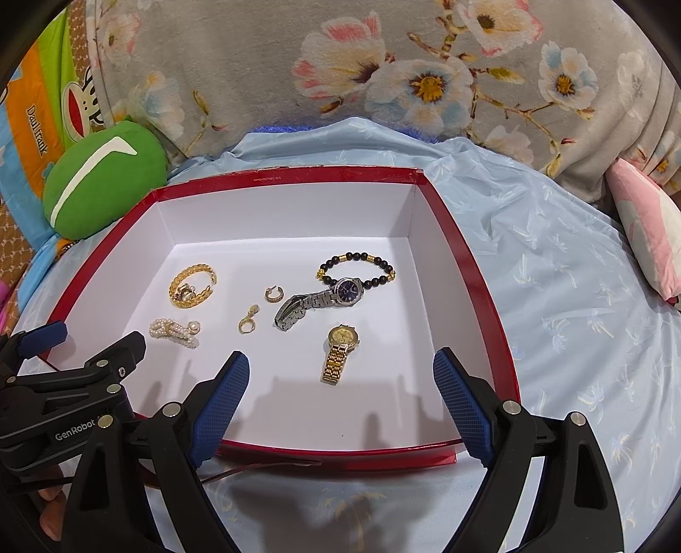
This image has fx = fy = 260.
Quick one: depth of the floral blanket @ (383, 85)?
about 15.6in
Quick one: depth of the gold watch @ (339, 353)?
about 7.6in
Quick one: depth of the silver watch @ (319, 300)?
about 9.3in
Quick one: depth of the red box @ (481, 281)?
about 5.4in
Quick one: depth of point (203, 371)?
about 7.6in
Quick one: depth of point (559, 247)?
about 12.2in
